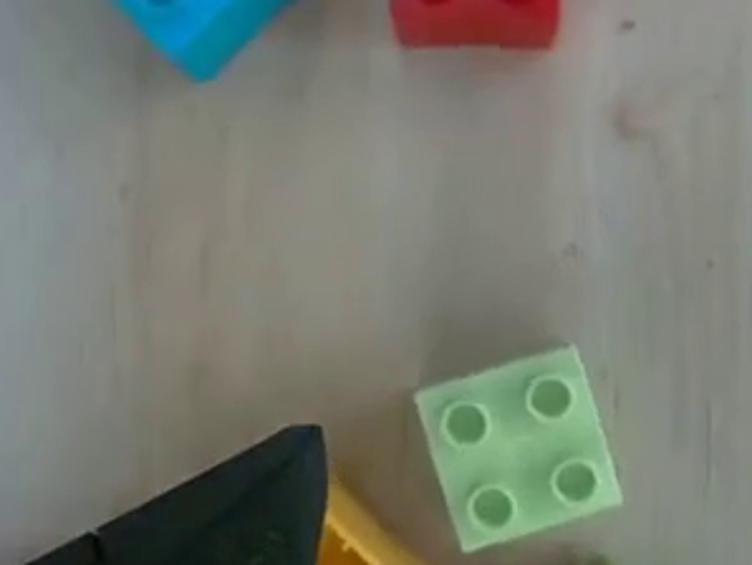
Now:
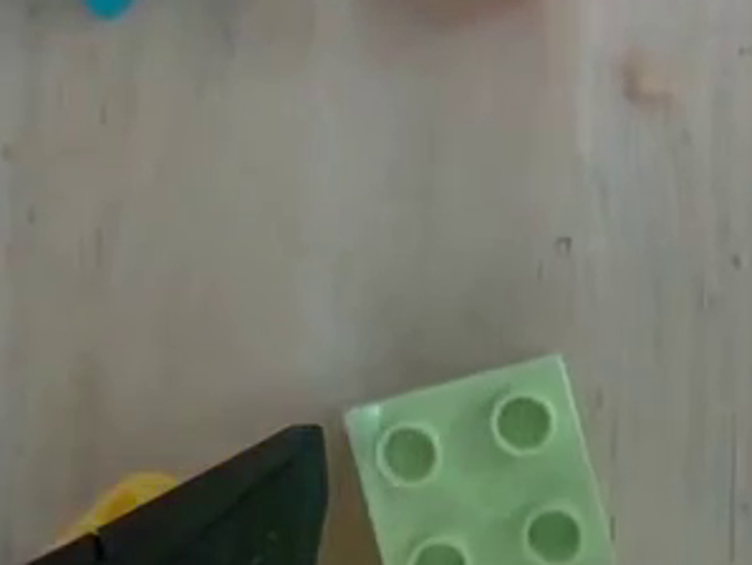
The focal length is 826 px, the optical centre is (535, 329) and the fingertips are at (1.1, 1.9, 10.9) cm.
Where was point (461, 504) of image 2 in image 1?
[506, 460]
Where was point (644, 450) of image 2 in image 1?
[640, 413]
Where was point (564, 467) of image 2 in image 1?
[581, 431]
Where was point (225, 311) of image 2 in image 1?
[308, 311]
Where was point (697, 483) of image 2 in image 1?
[682, 437]
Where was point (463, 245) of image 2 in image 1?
[493, 256]
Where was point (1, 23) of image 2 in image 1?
[114, 88]
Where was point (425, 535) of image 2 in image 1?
[479, 484]
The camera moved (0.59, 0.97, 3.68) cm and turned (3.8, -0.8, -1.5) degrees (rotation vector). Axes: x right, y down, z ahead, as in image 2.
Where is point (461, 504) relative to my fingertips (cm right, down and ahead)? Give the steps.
In image 1: (506, 460)
Lens distortion: small
With the camera's turn undone = (506, 460) rotated by (-3.8, 0.8, 1.5) degrees = (513, 516)
Parallax in x = 513 - 461 = 52 px
Pixels from centre = 513 - 535 = -22 px
Depth = (focal length × move right - pixels from centre × move ahead) / parallax = (826 × 0.59 - (-22) × 3.68) / 52 = (487.34 - (-80.96)) / 52 = 568.3 / 52 = 10.9 cm
Right of the camera = (x - centre x) × depth / focal length = (461 - 535) × 10.9 / 826 = -1.0 cm
Down from the camera = (y - centre y) × depth / focal length = (504 - 329) × 10.9 / 826 = 2.3 cm
From the fingertips = (right, down, depth) - fingertips = (-1.0, 2.3, 10.9) - (1.1, 1.9, 10.9) = (-2.1, 0.4, 0.0) cm
Between the fingers? maybe
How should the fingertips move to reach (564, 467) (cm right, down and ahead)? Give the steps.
In image 1: (581, 431)
Lens distortion: small
With the camera's turn undone = (581, 431) rotated by (-3.8, 0.8, 1.5) degrees = (590, 489)
Parallax in x = 590 - 564 = 26 px
Pixels from centre = 590 - 535 = 55 px
Depth = (focal length × move right - pixels from centre × move ahead) / parallax = (826 × 0.59 - 55 × 3.68) / 26 = (487.34 - 202.4) / 26 = 284.94 / 26 = 11.0 cm
Right of the camera = (x - centre x) × depth / focal length = (564 - 535) × 11.0 / 826 = 0.4 cm
Down from the camera = (y - centre y) × depth / focal length = (467 - 329) × 11.0 / 826 = 1.8 cm
From the fingertips = (right, down, depth) - fingertips = (0.4, 1.8, 11.0) - (1.1, 1.9, 10.9) = (-0.7, -0.1, 0.1) cm
Between the fingers? yes
